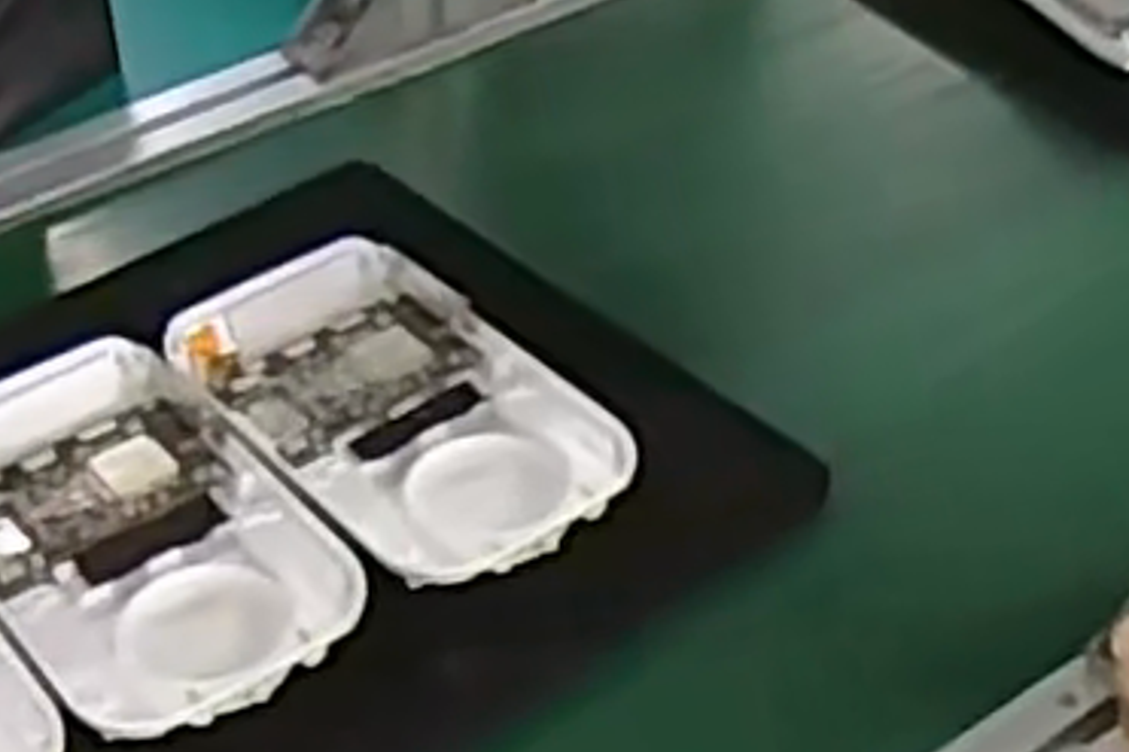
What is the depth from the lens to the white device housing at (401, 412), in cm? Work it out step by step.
Edges: (268, 270), (557, 548)
Physical size across the view ≈ 13.3 cm
Apparent size = √((557 − 268)² + (548 − 270)²) = 401 px
Focal length ≈ 1980 px
Distance from the camera = focal length × physical size / apparent size = 1980 × 13.3 / 401 = 65.7 cm
